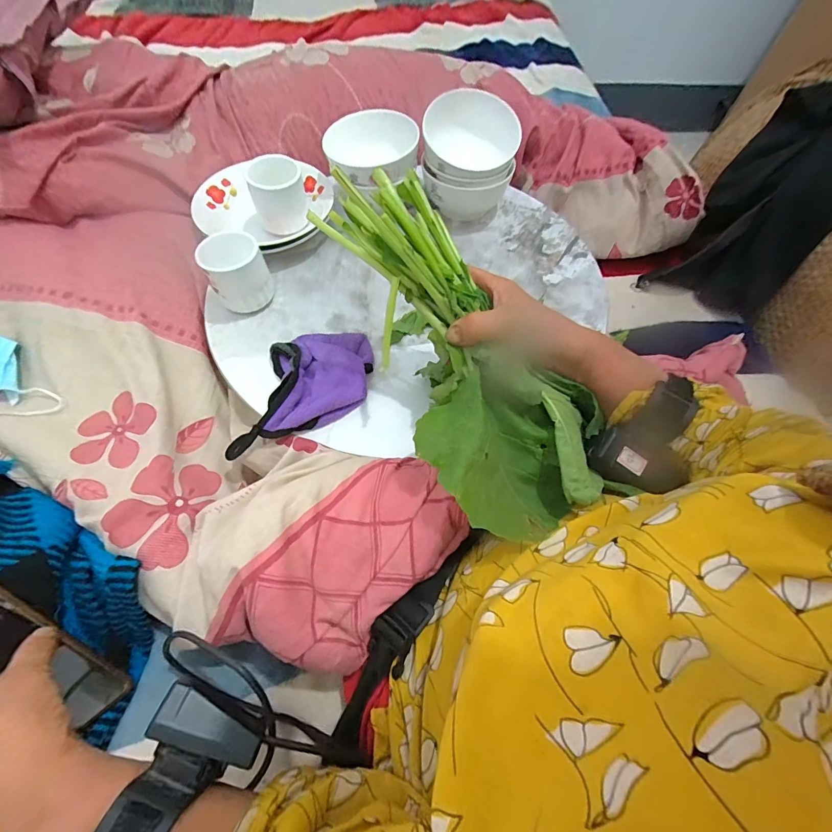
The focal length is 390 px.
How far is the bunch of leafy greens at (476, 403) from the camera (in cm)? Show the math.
Endpoints: (333, 169), (596, 502)
Physical size ≈ 34.1 cm
Size in pixels = √((596 − 333)² + (502 − 169)²) = 424 px
Distance from the camera = focal length × physical size / size in pixels = 390 × 34.1 / 424 = 31.4 cm
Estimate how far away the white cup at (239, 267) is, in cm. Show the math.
Endpoints: (215, 234), (261, 310)
Physical size ≈ 10.0 cm
Size in pixels = √((261 − 215)² + (310 − 234)²) = 89 px
Distance from the camera = focal length × physical size / size in pixels = 390 × 10.0 / 89 = 43.8 cm
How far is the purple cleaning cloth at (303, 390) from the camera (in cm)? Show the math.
Endpoints: (225, 450), (366, 398)
Physical size ≈ 15.7 cm
Size in pixels = √((366 − 225)² + (450 − 398)²) = 150 px
Distance from the camera = focal length × physical size / size in pixels = 390 × 15.7 / 150 = 40.8 cm
